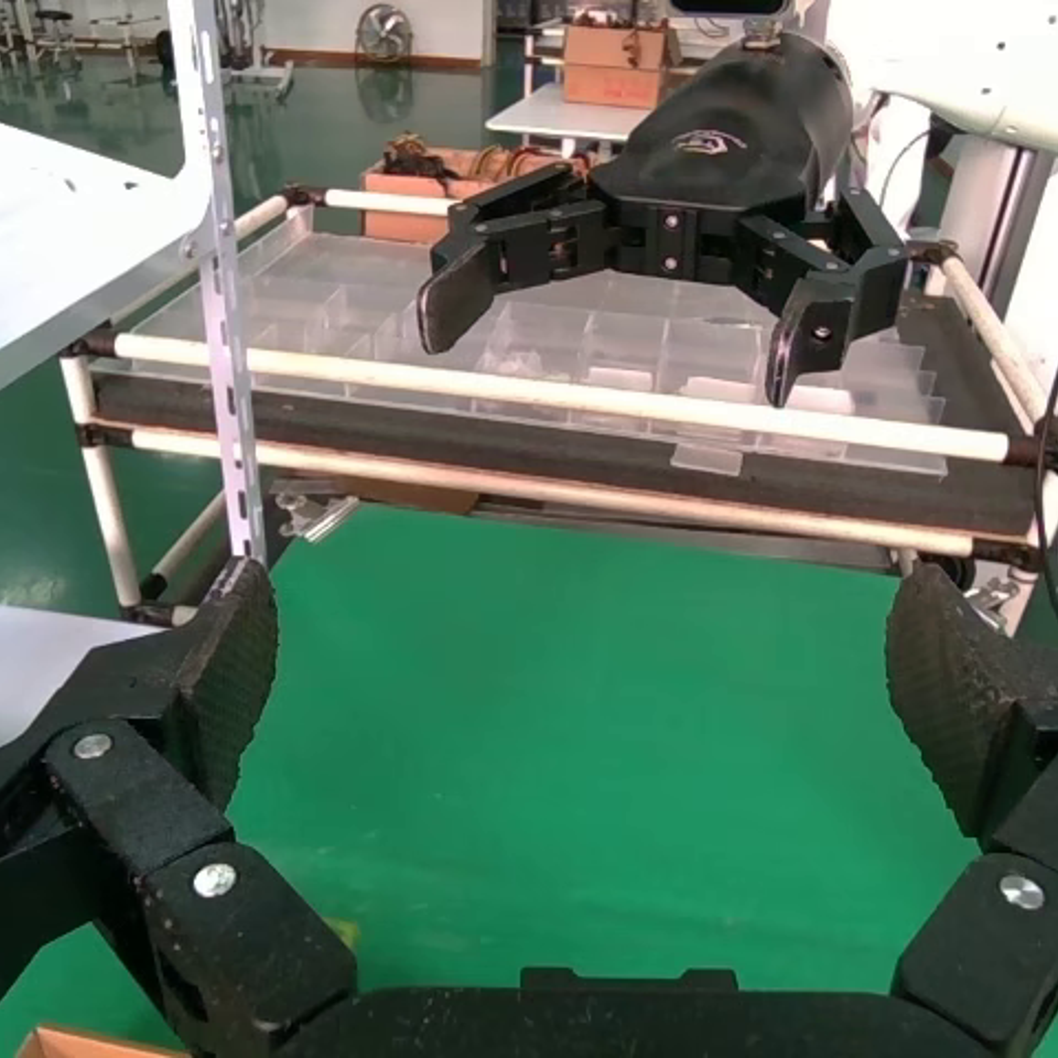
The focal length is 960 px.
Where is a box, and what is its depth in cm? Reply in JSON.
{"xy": [620, 60], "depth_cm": 330.9}
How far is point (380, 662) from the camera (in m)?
0.677
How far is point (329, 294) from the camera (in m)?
1.278
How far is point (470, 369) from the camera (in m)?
1.067
